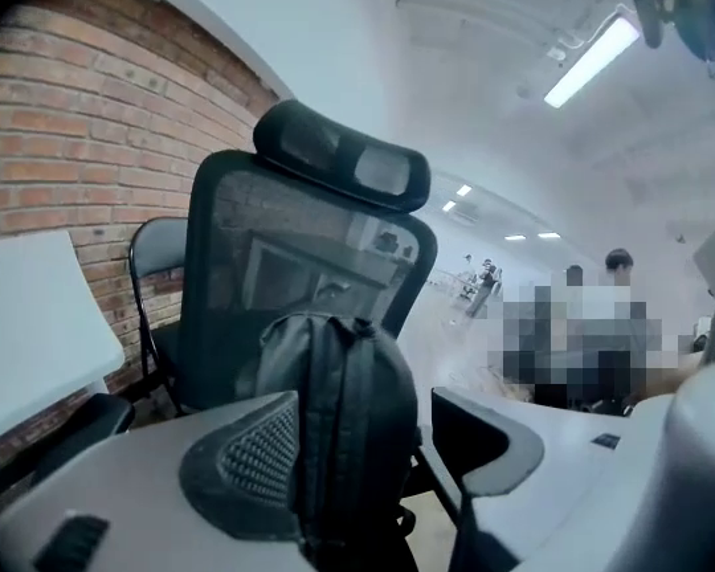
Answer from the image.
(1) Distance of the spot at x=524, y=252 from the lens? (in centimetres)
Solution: Somewhere near 367 centimetres.
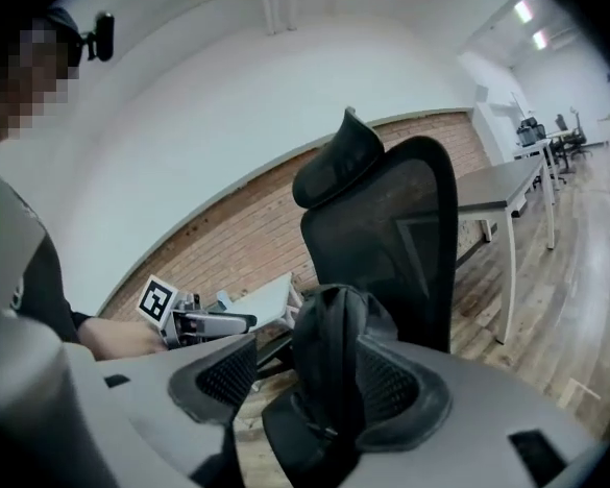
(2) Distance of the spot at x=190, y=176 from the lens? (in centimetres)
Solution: Somewhere near 86 centimetres.
